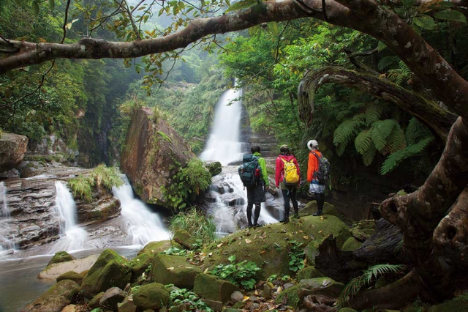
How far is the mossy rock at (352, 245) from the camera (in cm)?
457.4
